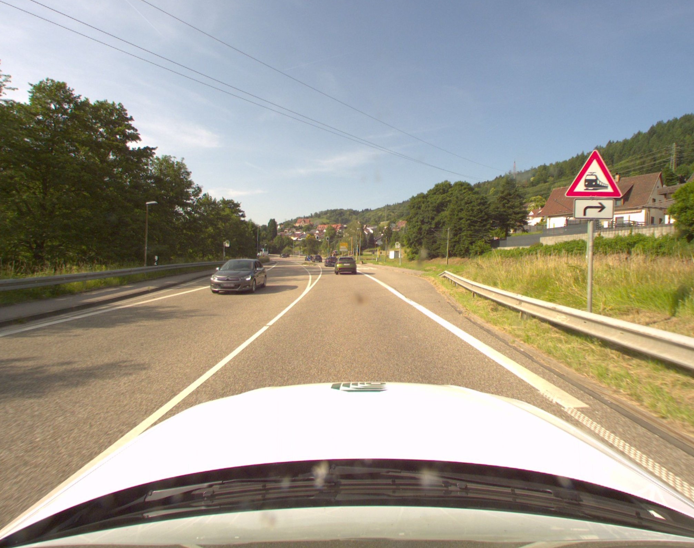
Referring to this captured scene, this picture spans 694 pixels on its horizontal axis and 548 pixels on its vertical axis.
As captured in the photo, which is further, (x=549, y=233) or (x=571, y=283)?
(x=549, y=233)

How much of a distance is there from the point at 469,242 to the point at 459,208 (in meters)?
9.49

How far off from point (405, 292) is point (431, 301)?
9.78ft

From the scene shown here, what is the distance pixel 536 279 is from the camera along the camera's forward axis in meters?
10.9

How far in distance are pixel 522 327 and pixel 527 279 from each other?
581cm

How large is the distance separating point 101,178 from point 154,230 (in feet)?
15.8

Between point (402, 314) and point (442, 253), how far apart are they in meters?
70.0

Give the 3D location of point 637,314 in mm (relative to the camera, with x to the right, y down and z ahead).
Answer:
(5515, 746, 6283)

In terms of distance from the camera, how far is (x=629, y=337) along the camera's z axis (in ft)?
12.8

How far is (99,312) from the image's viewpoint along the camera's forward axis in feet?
31.5

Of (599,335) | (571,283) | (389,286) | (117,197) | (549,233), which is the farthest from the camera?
(549,233)

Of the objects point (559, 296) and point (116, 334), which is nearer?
point (116, 334)

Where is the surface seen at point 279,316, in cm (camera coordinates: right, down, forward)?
(-174, 108, 890)

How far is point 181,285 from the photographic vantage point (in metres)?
18.7

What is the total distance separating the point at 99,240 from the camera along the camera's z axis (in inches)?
865

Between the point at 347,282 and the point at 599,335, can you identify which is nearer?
the point at 599,335

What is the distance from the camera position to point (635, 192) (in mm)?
47293

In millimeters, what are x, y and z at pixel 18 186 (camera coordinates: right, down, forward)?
(-18383, -4885, 18936)

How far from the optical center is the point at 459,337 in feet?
20.6

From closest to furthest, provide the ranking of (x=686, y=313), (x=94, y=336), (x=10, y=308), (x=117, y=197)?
1. (x=686, y=313)
2. (x=94, y=336)
3. (x=10, y=308)
4. (x=117, y=197)

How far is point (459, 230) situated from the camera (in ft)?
228

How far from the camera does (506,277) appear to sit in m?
13.3

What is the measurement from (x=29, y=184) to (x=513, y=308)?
30624 mm
